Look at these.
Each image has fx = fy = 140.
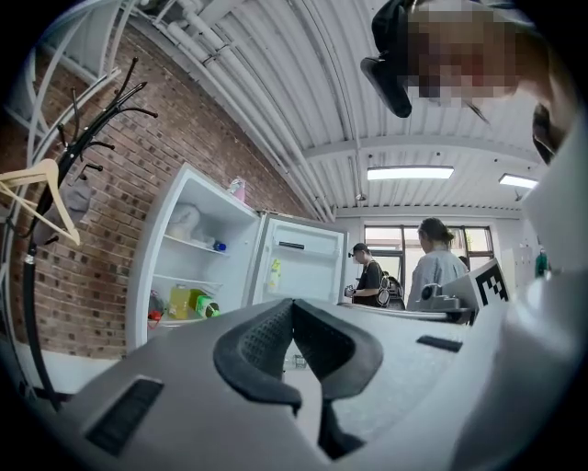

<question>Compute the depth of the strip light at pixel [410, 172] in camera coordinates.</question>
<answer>Approximately 1.34 metres.</answer>
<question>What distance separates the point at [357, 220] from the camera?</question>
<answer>Its depth is about 3.26 metres.</answer>
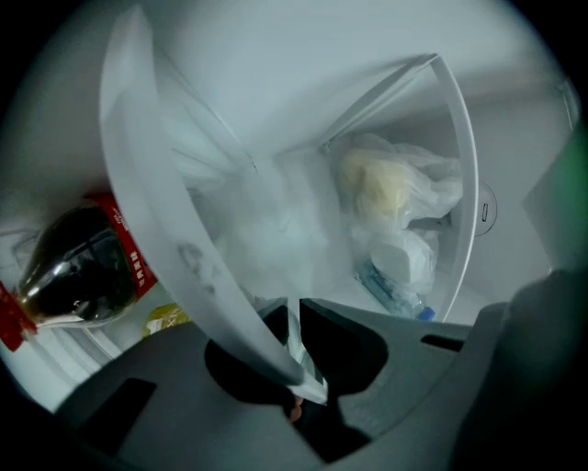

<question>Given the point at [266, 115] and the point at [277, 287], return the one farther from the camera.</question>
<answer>The point at [277, 287] is deeper.</answer>
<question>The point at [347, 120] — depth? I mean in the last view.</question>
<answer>Somewhere near 0.17 metres.</answer>
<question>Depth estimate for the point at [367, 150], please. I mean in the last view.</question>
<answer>It's about 0.22 metres away.</answer>
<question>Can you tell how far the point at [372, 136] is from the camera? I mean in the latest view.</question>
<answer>The depth is 0.23 metres.</answer>
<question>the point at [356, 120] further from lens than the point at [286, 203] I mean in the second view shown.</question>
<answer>No</answer>
